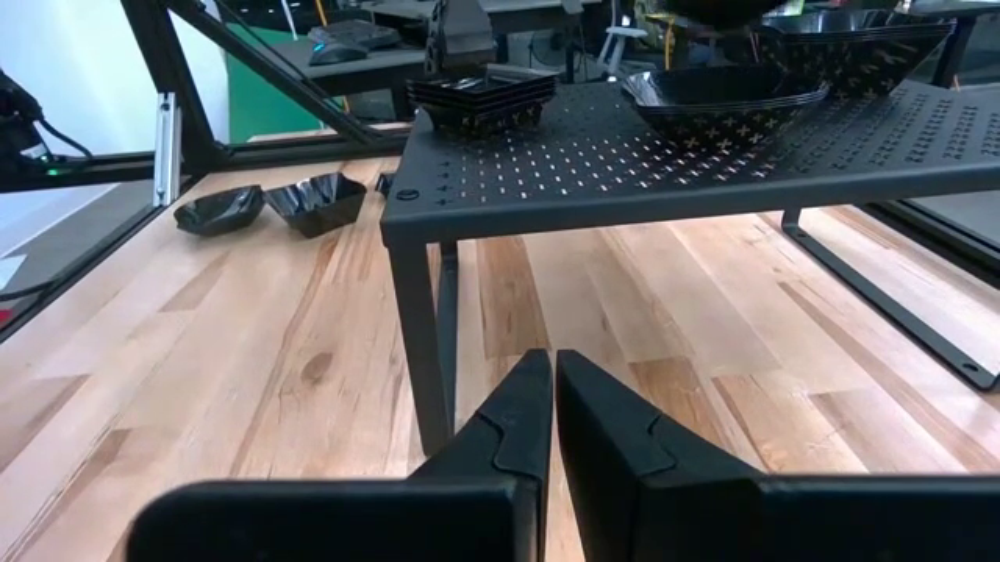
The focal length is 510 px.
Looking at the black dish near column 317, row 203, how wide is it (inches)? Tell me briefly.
Around 3.4 in, I'd say.

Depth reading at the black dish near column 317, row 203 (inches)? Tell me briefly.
Depth: 20.2 in.

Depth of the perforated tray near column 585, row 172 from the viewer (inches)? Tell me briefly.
Roughly 8.6 in from the viewpoint.

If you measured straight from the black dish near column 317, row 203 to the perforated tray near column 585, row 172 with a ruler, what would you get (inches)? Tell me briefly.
roughly 14.6 in

